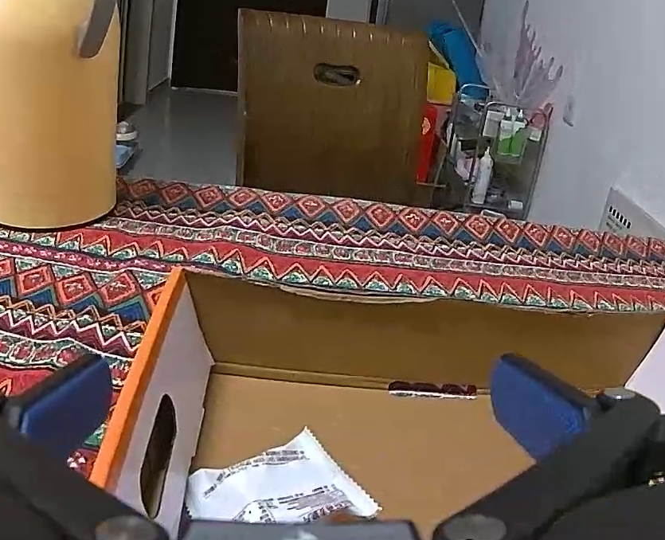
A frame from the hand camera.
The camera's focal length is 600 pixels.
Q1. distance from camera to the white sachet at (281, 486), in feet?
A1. ~0.8 feet

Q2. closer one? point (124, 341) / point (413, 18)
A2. Point (124, 341)

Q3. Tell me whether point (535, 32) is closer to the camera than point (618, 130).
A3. No

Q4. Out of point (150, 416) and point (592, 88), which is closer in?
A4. Point (150, 416)

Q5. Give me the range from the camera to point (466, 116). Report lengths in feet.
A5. ~6.9 feet

